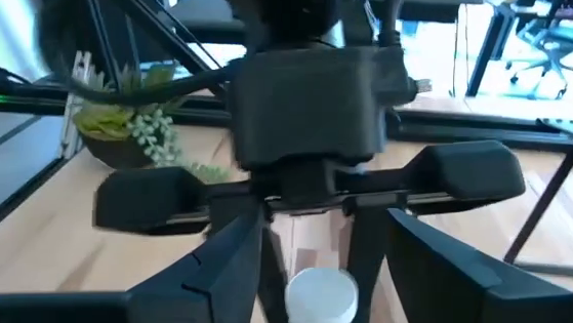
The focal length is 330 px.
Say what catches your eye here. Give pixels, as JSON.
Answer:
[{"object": "cap", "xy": [319, 308]}]

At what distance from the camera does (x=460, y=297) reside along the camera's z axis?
2.51 inches

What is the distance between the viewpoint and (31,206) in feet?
1.226

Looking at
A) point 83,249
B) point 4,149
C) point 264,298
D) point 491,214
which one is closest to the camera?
point 264,298

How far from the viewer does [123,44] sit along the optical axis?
49.1cm

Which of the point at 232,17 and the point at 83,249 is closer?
the point at 83,249

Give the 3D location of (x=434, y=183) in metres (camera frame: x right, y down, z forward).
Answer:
(0.068, 0.010, 0.151)

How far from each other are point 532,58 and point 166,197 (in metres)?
3.684

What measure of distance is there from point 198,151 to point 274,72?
1.213 ft

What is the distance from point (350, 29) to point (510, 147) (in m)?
0.451

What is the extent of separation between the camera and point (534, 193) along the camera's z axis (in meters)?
0.406

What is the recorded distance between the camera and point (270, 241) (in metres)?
0.142

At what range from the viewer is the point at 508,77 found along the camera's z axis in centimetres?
295.4

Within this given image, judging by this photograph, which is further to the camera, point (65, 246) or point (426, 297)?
point (65, 246)

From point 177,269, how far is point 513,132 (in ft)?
1.903

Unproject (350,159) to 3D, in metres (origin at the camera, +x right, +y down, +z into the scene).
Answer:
(0.024, -0.001, 0.127)

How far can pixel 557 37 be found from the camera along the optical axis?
8.806 feet

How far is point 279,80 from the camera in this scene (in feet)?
0.394
